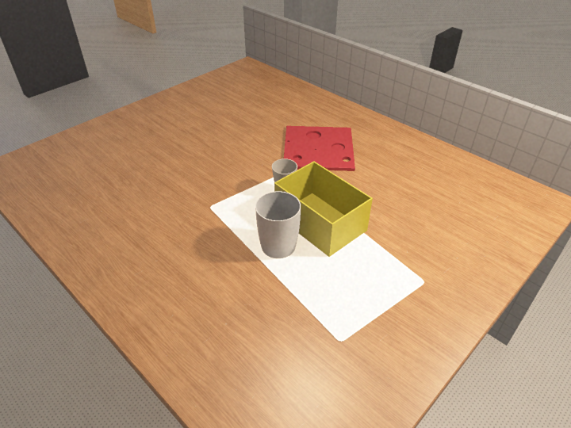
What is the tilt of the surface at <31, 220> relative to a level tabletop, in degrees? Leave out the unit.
0
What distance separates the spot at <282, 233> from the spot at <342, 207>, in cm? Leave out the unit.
21.7
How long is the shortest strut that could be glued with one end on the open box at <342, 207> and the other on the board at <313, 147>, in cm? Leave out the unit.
10.1
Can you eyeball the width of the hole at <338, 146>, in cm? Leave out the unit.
3.9
